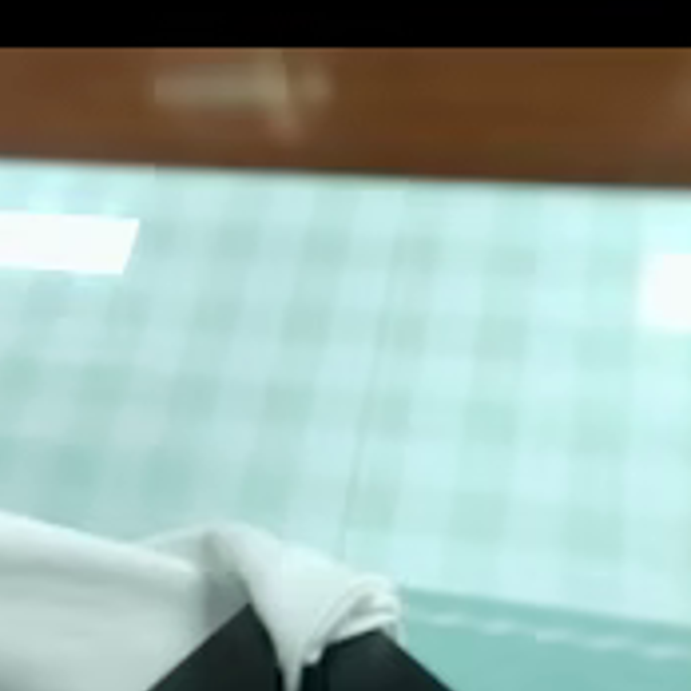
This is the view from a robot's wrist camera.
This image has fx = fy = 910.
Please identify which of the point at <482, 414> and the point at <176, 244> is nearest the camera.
point at <482, 414>
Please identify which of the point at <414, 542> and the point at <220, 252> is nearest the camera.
point at <414, 542>
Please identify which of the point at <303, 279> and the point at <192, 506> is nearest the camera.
point at <192, 506>
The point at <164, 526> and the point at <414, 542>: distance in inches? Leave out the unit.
7.4
